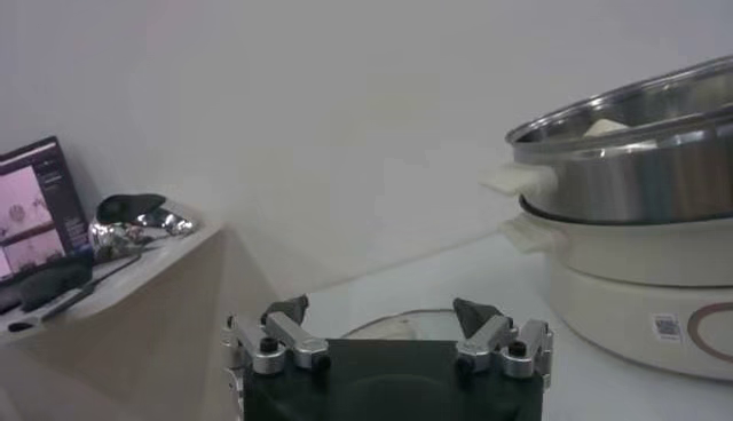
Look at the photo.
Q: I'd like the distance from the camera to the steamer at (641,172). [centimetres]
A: Estimated at 26.1 centimetres.
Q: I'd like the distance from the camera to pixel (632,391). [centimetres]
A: Estimated at 32.2 centimetres.
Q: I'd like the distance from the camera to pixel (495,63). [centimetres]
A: Estimated at 66.0 centimetres.
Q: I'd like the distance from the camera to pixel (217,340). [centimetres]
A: Estimated at 83.1 centimetres.
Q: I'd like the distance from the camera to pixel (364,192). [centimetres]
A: Estimated at 72.9 centimetres.
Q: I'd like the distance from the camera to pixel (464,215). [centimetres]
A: Estimated at 73.2 centimetres.
